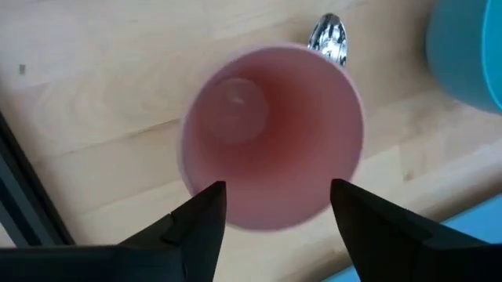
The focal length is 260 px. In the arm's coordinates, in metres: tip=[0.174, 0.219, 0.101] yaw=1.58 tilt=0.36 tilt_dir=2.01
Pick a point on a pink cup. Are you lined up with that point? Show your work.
Pink cup: at (273, 137)
Where the gripper would land: (230, 148)
Gap right in the image: about 0.028 m
Gap up in the image: about 0.009 m
Image right, in the arm's axes = (cos(yaw), sin(yaw)) = (cos(1.58), sin(1.58)) = (-0.009, 1.000)
Image up, in the arm's axes = (-sin(yaw), cos(yaw)) = (-1.000, -0.009)
Move = gap right * image right + gap up * image up = 0.028 * (-0.009, 1.000) + 0.009 * (-1.000, -0.009) = (-0.009, 0.028) m
Goal = tip + move = (0.174, 0.219) + (-0.009, 0.028) = (0.165, 0.247) m
Distance to move = sqrt((-0.009)^2 + 0.028^2) = 0.029 m
Lined up (within 0.02 m)? 0.029 >= 0.02, so no
